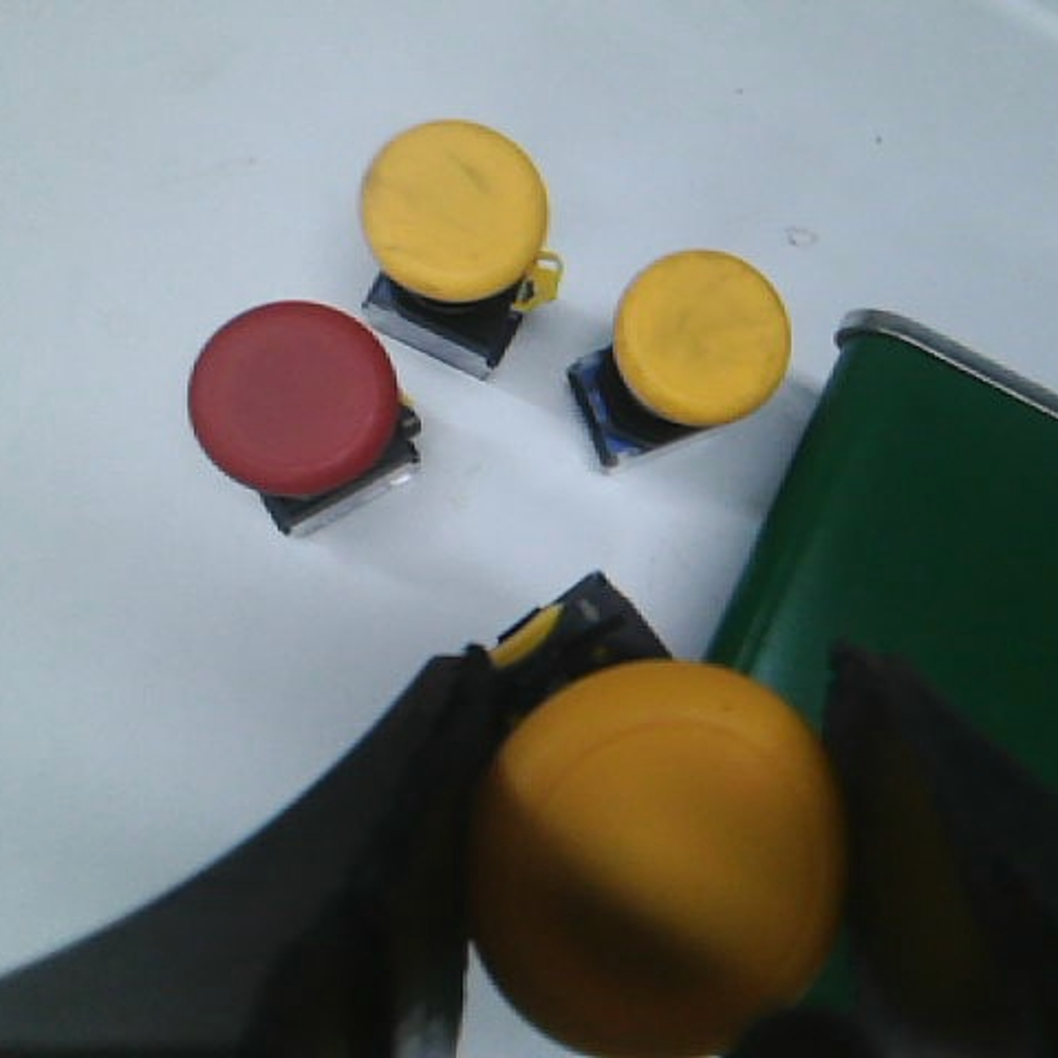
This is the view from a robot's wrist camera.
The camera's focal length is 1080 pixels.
From the viewpoint of someone standing in front of the camera but facing toward the lens, on which side, right or left, does the yellow button at pixel column 702, row 318 sit relative to the red button at pixel column 294, row 395? Answer: left
Sweeping the gripper from the image's left edge toward its right edge, which object does it meet first, the yellow button at pixel column 702, row 318 or the red button at pixel column 294, row 395? Answer: the red button
